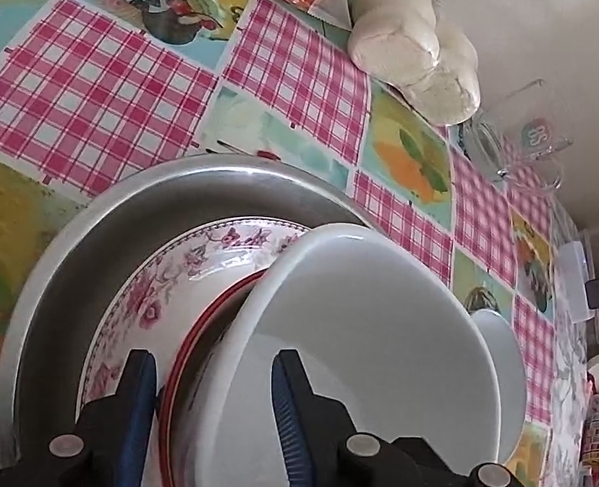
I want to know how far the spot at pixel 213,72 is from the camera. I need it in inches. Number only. 11.1
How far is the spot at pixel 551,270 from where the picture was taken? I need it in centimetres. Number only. 54.2
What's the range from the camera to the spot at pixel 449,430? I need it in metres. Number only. 0.157
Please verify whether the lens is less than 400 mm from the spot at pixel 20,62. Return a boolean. true
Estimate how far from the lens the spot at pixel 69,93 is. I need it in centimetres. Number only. 21.5
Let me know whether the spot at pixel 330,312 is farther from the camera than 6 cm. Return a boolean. true
